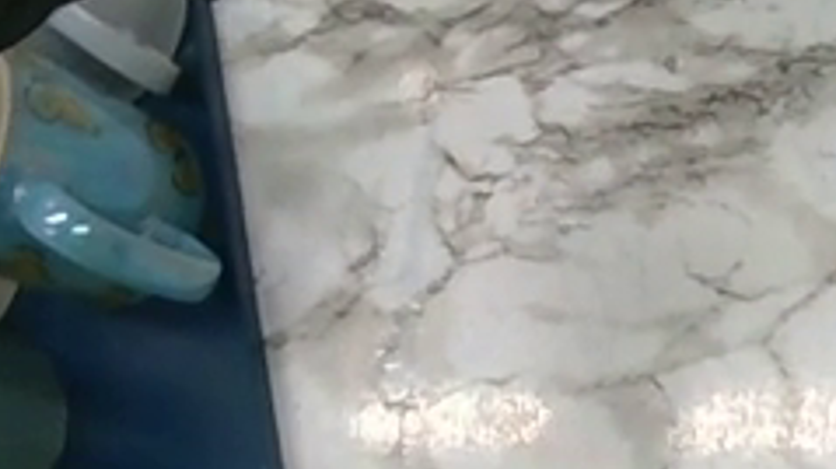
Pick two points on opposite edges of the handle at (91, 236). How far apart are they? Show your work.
Physical size: about 7.8 cm
Endpoints: (16, 211), (218, 279)
Size in pixels = sqrt((218 - 16)^2 + (279 - 211)^2) = 213 px
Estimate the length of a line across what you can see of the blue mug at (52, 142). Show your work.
Physical size: about 8.0 cm
Endpoints: (11, 273), (75, 69)
Size in pixels = sqrt((75 - 11)^2 + (273 - 69)^2) = 214 px
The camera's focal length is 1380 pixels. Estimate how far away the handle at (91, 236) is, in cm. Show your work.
Distance from the camera = focal length * physical size / size in pixels = 1380 * 7.8 / 213 = 50.5 cm
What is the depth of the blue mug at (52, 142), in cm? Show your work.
Distance from the camera = focal length * physical size / size in pixels = 1380 * 8.0 / 214 = 51.6 cm
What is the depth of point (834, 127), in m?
0.466
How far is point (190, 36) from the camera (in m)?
0.584
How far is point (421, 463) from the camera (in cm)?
51.1
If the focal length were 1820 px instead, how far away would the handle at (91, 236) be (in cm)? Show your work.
Distance from the camera = focal length * physical size / size in pixels = 1820 * 7.8 / 213 = 66.6 cm
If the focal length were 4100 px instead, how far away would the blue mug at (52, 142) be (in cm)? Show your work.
Distance from the camera = focal length * physical size / size in pixels = 4100 * 8.0 / 214 = 153.3 cm
